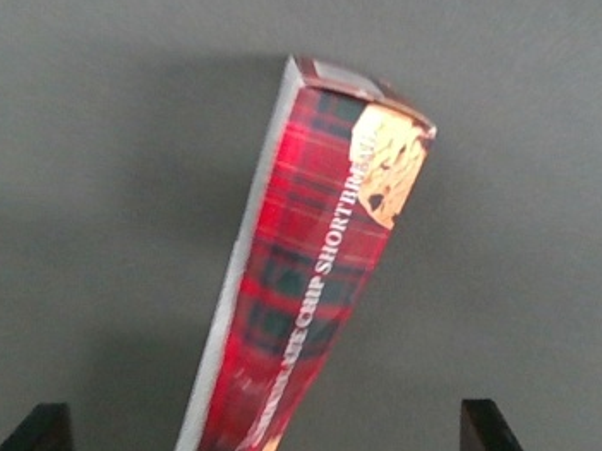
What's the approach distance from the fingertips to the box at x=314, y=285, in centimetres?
3.6 centimetres
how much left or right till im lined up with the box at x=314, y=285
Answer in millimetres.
14 millimetres to the right
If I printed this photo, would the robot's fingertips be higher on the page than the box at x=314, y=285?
no
